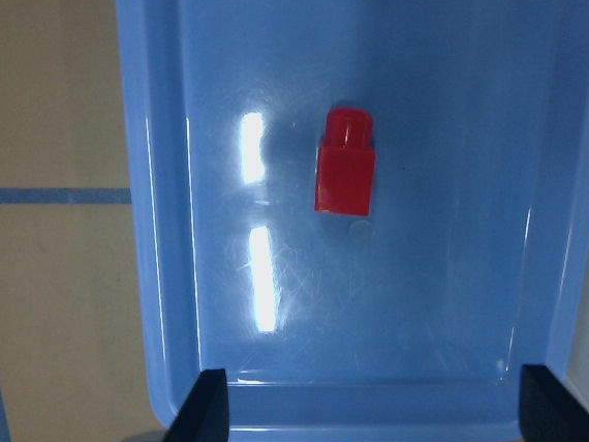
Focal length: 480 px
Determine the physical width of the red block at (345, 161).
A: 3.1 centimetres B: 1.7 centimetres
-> A
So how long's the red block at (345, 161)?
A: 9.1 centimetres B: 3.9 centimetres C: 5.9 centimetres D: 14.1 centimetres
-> C
